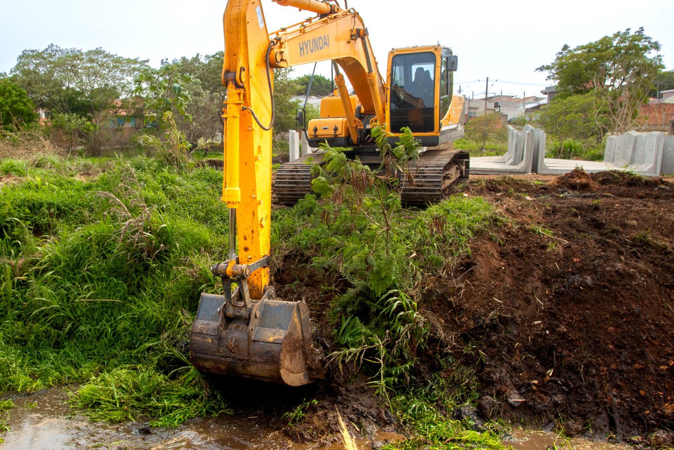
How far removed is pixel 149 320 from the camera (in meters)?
5.69

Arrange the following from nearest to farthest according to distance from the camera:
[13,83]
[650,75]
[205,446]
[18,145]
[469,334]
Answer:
[205,446], [469,334], [18,145], [13,83], [650,75]

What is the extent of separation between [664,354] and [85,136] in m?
18.4

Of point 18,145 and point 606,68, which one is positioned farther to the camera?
point 606,68

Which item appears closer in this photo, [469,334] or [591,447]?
[591,447]

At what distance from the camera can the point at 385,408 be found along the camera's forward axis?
4766 millimetres

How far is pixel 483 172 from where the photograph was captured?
52.9ft

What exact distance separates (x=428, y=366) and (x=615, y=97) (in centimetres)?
2780

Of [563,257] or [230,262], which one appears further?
[563,257]

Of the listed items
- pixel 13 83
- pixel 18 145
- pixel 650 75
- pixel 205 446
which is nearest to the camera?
pixel 205 446

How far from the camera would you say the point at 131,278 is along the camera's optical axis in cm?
623

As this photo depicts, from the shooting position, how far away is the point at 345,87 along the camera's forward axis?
809 cm

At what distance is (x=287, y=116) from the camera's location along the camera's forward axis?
2811cm

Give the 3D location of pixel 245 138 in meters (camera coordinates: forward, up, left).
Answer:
(4.35, 0.61, 0.66)

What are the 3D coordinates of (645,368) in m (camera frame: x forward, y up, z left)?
(5.06, -1.12, -2.36)

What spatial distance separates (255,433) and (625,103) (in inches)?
1079

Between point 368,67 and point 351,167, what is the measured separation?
250 centimetres

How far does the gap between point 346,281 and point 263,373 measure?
5.71ft

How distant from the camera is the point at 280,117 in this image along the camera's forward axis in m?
28.0

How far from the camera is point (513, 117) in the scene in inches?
1838

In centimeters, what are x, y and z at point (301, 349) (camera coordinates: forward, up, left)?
(448, -92, 27)

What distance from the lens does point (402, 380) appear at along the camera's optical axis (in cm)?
500

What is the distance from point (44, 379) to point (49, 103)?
26.9 m
